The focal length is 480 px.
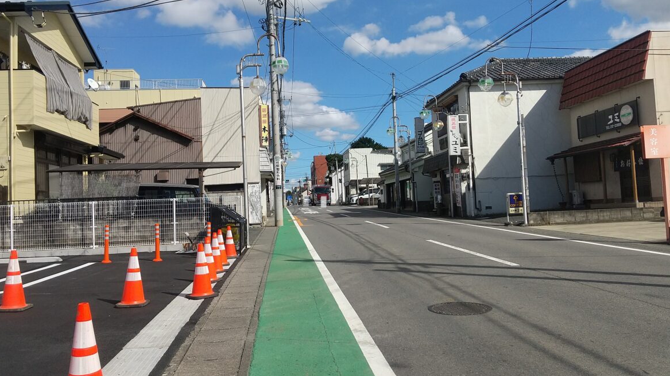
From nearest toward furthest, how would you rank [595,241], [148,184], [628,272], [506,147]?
1. [628,272]
2. [595,241]
3. [148,184]
4. [506,147]

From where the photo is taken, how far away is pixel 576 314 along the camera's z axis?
578 cm

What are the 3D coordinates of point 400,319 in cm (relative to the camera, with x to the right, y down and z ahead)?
(80, 161, 590)

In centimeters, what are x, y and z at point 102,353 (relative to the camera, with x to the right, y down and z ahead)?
(-235, 168, 483)

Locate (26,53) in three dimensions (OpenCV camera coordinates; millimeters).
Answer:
(-12251, -5339, 18822)

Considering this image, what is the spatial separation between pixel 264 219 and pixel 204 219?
10.6 m

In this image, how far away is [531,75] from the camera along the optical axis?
28575mm

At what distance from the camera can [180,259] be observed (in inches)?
497

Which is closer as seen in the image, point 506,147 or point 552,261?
point 552,261

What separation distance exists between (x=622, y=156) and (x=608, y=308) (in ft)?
65.8

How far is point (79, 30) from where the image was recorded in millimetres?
20442

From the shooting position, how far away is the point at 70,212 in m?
14.5

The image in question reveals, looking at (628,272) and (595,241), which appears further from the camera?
(595,241)

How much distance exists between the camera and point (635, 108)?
72.1 feet

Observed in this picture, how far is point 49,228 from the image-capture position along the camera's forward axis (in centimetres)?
1428

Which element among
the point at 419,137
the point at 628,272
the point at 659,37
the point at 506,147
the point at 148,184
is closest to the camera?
the point at 628,272

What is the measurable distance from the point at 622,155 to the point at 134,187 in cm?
2184

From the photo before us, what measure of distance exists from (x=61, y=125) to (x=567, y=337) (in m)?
18.8

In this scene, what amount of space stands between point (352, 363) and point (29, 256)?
13037 millimetres

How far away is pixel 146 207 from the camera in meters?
14.7

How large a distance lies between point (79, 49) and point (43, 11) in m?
4.39

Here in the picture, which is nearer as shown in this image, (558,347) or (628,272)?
(558,347)

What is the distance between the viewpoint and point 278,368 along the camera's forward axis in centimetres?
440
